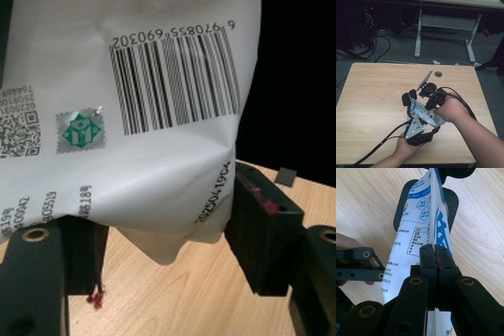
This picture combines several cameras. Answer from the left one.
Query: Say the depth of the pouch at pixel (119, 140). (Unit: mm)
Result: 75 mm.
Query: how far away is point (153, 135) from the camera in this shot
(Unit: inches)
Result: 3.0 in.
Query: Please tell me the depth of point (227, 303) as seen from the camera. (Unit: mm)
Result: 225 mm.
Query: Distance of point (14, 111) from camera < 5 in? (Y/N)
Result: Y.
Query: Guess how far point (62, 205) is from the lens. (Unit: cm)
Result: 6.7 cm.
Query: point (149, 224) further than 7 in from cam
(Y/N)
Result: N.
